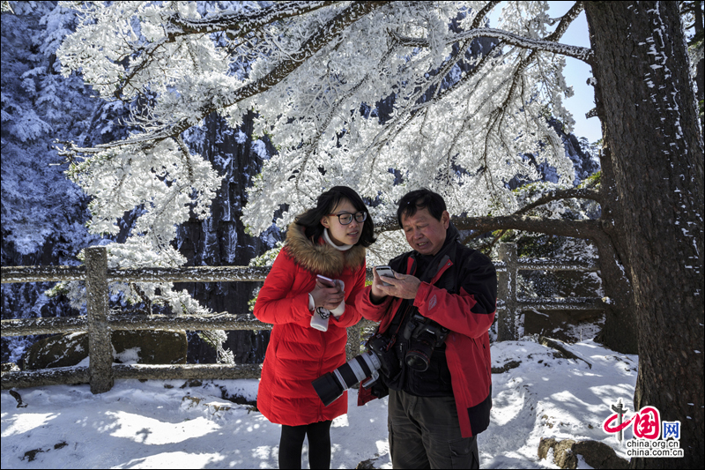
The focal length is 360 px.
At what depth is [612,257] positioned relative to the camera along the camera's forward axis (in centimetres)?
455

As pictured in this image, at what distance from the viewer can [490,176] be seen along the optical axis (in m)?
5.81

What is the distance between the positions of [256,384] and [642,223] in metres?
3.63

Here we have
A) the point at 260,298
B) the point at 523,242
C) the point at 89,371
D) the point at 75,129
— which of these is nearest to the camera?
the point at 260,298

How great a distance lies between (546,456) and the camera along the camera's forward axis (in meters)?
2.32

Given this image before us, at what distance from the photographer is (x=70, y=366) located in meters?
3.67

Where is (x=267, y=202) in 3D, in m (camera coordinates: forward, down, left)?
(4.99, -0.45, 1.17)

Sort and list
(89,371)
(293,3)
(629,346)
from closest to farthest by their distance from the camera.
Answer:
(293,3) → (89,371) → (629,346)

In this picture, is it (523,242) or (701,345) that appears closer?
(701,345)

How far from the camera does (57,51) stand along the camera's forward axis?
3990 millimetres

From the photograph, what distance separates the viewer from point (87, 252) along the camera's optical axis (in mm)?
3553

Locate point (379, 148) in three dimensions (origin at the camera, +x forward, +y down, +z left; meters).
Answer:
(4.89, -1.17, -0.36)

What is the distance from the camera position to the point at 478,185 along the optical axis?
235 inches

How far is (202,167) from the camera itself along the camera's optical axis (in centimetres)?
525

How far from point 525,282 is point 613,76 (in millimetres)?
5625

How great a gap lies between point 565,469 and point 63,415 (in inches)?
146

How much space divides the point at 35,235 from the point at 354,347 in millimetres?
18959

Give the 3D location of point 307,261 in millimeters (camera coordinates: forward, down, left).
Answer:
(1850, 135, 228)

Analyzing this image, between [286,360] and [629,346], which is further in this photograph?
[629,346]

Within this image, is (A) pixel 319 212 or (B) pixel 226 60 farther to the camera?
(B) pixel 226 60

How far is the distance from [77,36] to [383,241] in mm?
4730

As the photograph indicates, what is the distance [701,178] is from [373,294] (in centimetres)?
195

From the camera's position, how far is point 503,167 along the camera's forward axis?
6.04 m
